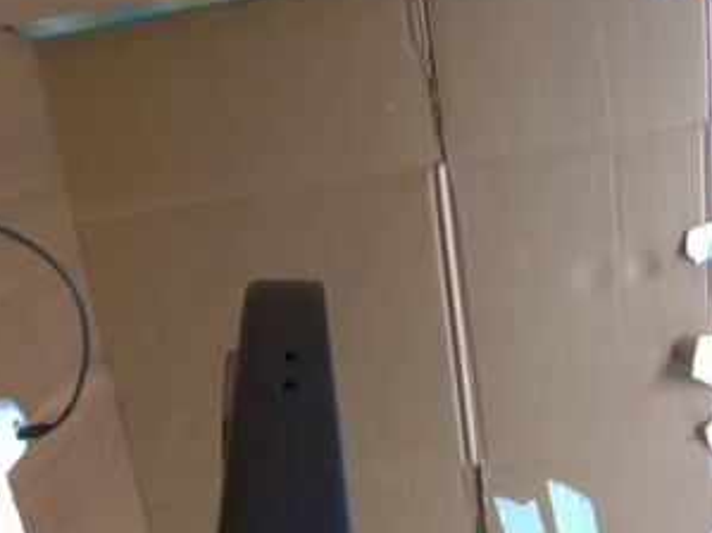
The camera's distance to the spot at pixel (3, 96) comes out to 77.2 cm.
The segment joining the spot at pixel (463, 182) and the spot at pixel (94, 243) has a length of 44.2 cm.
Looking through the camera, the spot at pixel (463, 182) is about 90.3 cm away.
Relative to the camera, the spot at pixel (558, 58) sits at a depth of 87.8 cm.
